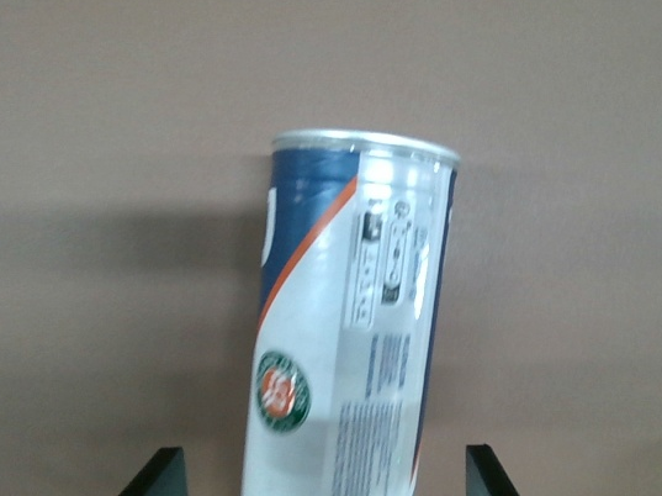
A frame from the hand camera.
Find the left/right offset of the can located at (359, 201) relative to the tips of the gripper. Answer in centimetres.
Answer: right 1.1 centimetres
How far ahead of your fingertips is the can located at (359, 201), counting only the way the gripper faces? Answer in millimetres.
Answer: 6 millimetres
